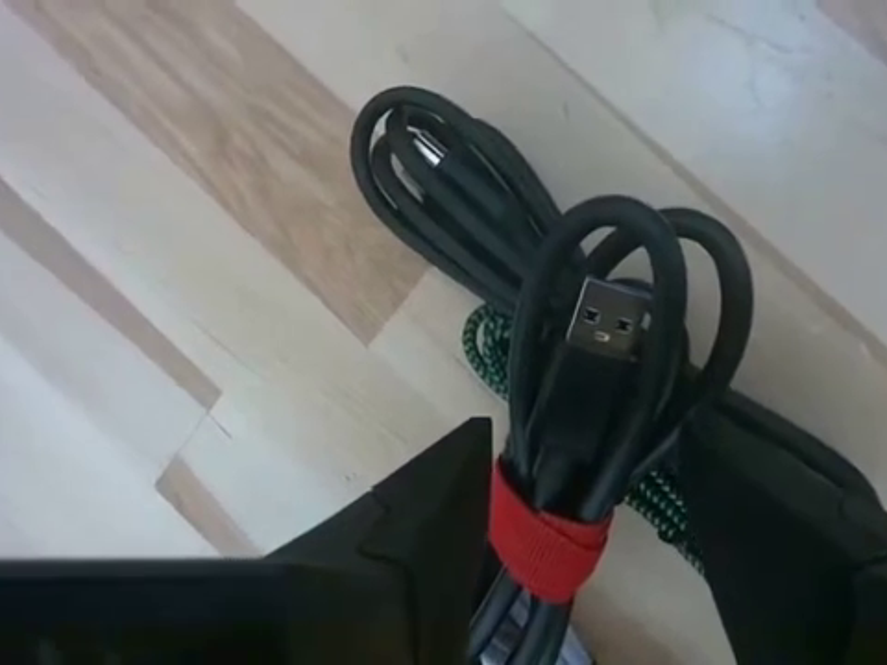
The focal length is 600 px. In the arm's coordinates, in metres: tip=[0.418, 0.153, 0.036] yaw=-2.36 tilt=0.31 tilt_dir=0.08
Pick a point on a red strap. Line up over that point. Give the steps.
Red strap: at (547, 545)
Where the gripper would land: (588, 439)
Offset right in the picture ≈ -0.007 m
Offset up in the picture ≈ -0.021 m
Picture right, in the arm's axes = (cos(yaw), sin(yaw)) = (cos(-2.36), sin(-2.36)) = (-0.710, -0.704)
Picture up, in the arm's axes = (-sin(yaw), cos(yaw)) = (0.704, -0.710)
Move = offset right × picture right + offset up × picture up = -0.007 × (-0.710, -0.704) + (-0.021) × (0.704, -0.710) = (-0.010, 0.020) m
Goal = tip + move = (0.418, 0.153) + (-0.010, 0.020) = (0.408, 0.173) m
Length of the move = √((-0.010)² + 0.020²) = 0.022 m
Already lined up (within 0.02 m)? 0.022 ≥ 0.02, so no
